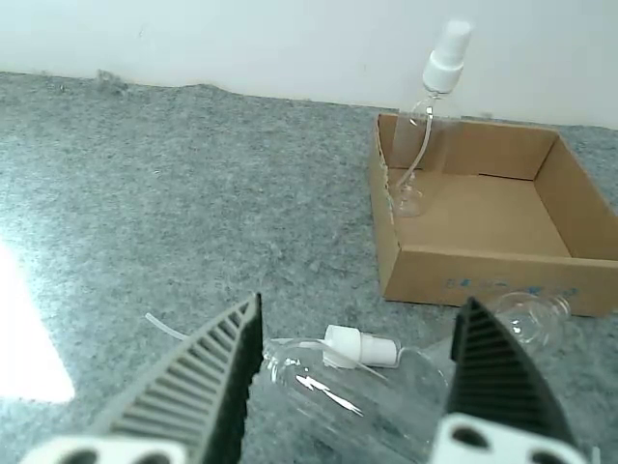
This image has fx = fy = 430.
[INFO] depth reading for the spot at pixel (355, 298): 27.6 centimetres
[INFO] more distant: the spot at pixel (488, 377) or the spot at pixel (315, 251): The spot at pixel (315, 251)
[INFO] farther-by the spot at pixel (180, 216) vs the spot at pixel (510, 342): 20.9 centimetres
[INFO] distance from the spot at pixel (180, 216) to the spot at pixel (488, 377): 25.8 centimetres
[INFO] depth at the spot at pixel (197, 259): 28.8 centimetres
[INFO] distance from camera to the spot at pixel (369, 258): 29.7 centimetres
